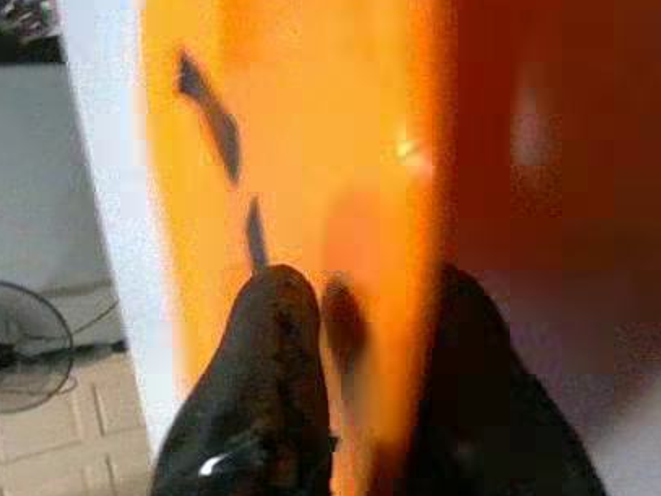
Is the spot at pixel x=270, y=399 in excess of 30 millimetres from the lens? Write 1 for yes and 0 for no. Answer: 1
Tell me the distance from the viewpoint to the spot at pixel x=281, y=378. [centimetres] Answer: Depth: 6.8 centimetres.
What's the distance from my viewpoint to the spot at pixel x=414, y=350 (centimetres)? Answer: It's 6.9 centimetres away.
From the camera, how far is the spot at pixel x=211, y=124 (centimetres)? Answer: It's 18.5 centimetres away.
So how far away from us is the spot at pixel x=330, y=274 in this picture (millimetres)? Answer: Close to 99 millimetres.
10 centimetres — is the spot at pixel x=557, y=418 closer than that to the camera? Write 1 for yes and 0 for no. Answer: 1
